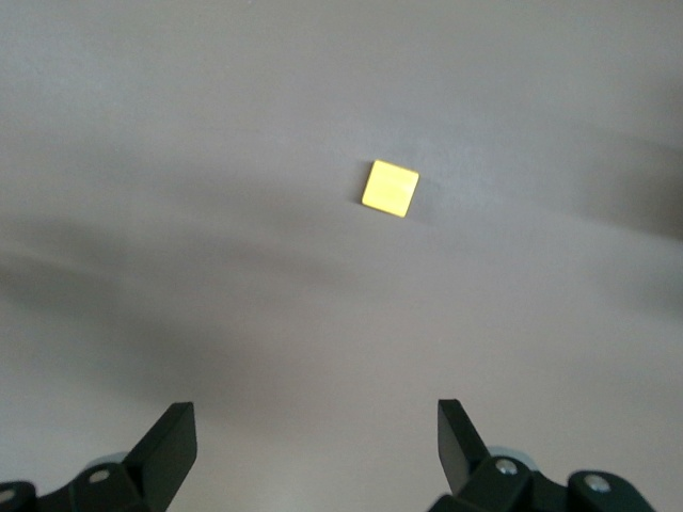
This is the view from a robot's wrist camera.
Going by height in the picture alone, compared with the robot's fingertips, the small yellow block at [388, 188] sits higher.
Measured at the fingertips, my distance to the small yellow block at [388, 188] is 315 mm.
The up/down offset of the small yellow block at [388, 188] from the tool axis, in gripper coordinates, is 101 mm up.
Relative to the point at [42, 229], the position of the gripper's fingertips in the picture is lower.
